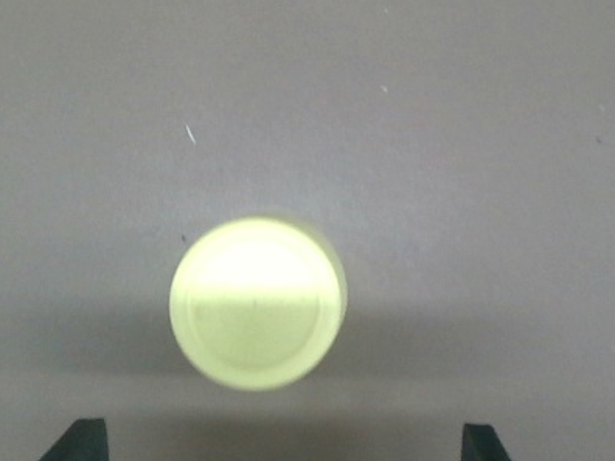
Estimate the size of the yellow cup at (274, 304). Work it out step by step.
True size ≈ 5.7 cm
Opposite edges: (170, 304), (345, 304)
Apparent size = 345 − 170 = 175 px
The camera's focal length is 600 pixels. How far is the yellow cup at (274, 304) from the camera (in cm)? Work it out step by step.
Distance from the camera = focal length × true size ÷ apparent size = 600 × 5.7 ÷ 175 = 19.5 cm
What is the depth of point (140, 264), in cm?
27.5
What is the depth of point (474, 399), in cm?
28.0
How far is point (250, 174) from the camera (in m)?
0.282
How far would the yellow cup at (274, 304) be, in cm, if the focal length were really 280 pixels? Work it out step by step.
Distance from the camera = focal length × true size ÷ apparent size = 280 × 5.7 ÷ 175 = 9.1 cm
